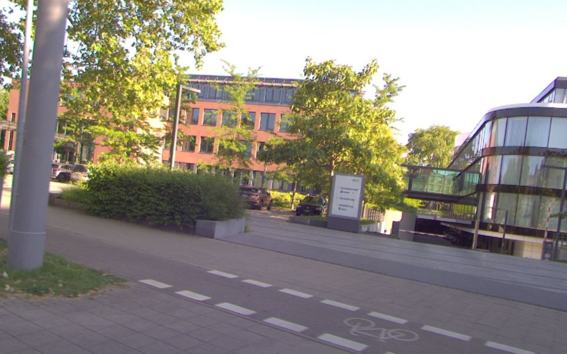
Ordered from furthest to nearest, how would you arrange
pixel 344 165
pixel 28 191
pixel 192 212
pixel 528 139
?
pixel 528 139, pixel 344 165, pixel 192 212, pixel 28 191

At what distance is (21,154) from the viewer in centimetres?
724

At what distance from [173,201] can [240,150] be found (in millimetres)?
28625

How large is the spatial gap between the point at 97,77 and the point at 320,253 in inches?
403

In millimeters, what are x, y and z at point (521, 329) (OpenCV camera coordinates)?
(3185, 1969, 6201)

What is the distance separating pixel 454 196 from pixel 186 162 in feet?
129

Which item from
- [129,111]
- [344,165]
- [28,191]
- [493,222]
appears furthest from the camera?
[493,222]

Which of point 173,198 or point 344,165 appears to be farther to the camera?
point 344,165

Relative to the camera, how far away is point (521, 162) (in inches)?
1863

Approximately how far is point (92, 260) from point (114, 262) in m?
0.35

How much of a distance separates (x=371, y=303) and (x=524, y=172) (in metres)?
46.5

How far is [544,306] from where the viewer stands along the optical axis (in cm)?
809

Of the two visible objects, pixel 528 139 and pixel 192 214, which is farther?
pixel 528 139

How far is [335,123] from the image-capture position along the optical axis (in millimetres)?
22747

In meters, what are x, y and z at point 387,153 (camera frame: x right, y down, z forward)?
(5.79, -1.22, 26.21)

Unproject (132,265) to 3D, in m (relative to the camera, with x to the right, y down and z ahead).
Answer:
(-2.48, 1.41, 7.39)

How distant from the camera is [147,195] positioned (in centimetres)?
1293

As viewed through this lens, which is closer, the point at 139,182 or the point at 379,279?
the point at 379,279

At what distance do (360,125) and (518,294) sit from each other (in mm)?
13635

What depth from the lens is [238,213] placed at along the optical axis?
13.7 m

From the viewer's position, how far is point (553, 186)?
1811 inches

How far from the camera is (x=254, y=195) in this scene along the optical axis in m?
32.9

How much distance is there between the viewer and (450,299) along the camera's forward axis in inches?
305
